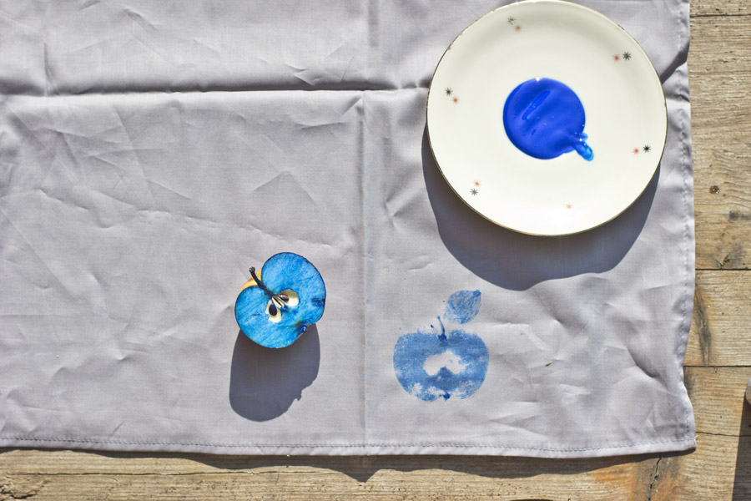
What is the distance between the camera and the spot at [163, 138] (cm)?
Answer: Looks like 54.8 cm.
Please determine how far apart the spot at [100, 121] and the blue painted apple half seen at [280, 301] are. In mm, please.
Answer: 208 mm or so.
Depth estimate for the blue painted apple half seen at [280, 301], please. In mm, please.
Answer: 508 mm.
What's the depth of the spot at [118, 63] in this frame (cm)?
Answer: That's 55.0 cm.
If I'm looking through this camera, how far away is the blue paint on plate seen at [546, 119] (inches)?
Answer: I'd estimate 21.0 in.
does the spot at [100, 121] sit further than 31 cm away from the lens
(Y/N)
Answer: Y
